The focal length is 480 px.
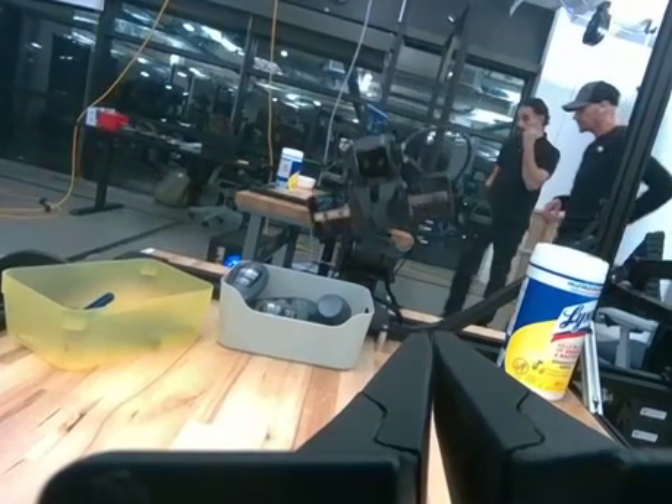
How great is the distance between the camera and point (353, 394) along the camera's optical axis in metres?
0.560

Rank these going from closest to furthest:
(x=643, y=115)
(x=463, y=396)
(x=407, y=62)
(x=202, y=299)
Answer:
1. (x=463, y=396)
2. (x=202, y=299)
3. (x=643, y=115)
4. (x=407, y=62)

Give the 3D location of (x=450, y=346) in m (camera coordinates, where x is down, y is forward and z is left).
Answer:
(0.019, 0.092, -0.023)

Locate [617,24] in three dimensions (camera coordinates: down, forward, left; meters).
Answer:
(-1.973, 3.843, -2.427)

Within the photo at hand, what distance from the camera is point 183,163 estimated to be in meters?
4.314

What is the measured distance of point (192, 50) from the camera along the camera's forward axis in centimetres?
414.1

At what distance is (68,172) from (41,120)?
0.476m

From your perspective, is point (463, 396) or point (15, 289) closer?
point (463, 396)

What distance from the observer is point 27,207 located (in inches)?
161.02

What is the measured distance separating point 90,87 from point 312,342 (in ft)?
14.707

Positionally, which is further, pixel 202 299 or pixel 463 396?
pixel 202 299

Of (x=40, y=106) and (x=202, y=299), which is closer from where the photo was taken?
(x=202, y=299)

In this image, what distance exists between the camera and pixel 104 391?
1.549 feet

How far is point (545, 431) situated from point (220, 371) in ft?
1.738

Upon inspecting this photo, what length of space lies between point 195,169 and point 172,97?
62.2 centimetres

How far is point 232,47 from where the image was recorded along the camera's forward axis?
4081mm

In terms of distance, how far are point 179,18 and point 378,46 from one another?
1677 millimetres

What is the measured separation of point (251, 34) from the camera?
4038 millimetres

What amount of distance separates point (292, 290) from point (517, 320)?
33.8 centimetres

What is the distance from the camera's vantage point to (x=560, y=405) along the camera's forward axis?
64.2 centimetres

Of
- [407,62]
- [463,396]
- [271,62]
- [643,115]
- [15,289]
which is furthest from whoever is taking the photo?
[271,62]

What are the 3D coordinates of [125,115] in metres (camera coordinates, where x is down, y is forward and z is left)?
(-1.173, 4.304, 1.789)

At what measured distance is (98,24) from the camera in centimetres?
422.6
